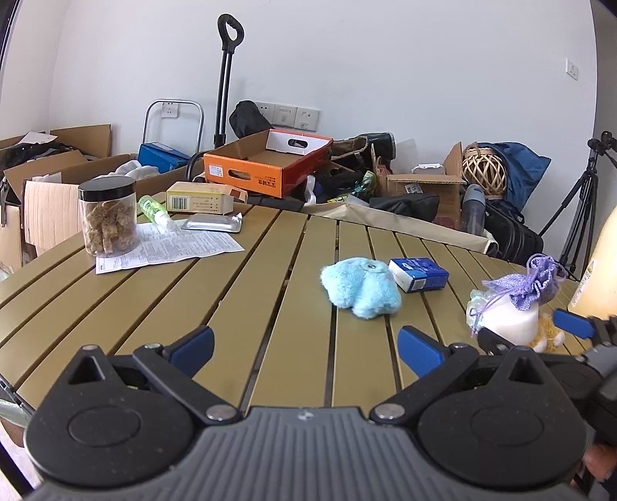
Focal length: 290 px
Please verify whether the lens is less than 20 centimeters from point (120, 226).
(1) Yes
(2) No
(2)
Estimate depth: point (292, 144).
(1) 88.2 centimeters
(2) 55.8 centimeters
(1)
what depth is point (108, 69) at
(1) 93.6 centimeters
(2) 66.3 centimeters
(1)
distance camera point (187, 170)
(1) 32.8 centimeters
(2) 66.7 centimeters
(2)
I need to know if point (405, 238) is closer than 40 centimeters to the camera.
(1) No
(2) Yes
(1)
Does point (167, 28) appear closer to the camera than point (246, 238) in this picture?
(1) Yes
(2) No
(2)
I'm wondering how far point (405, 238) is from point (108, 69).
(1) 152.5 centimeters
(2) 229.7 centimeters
(1)
